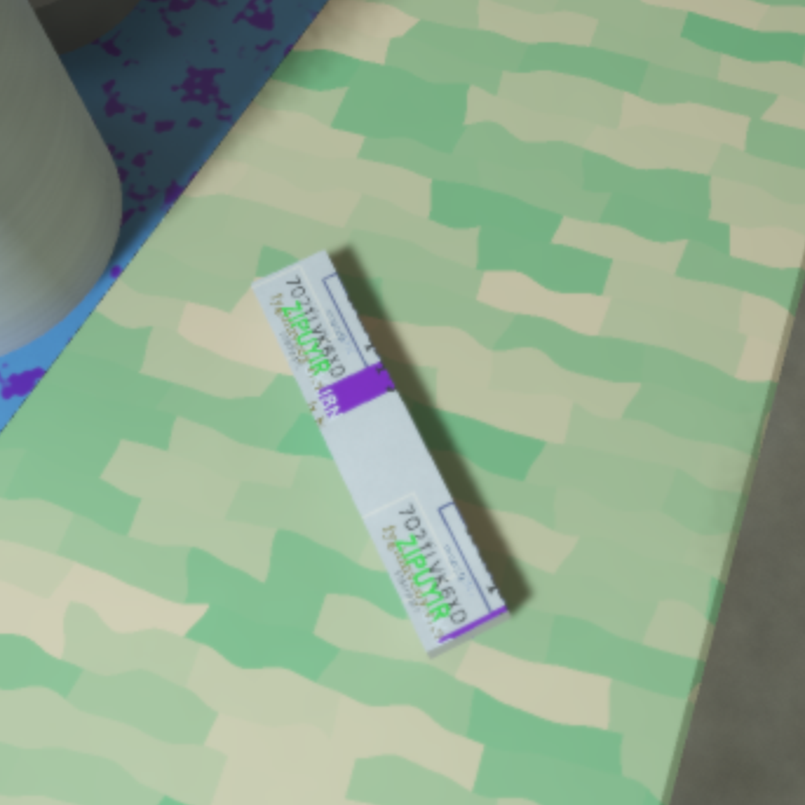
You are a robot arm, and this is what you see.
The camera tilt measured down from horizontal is 66°.
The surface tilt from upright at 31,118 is 3°.
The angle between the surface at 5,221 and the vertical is 3°.
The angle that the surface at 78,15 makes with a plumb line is 0°.
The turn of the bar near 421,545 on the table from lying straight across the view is 65°.
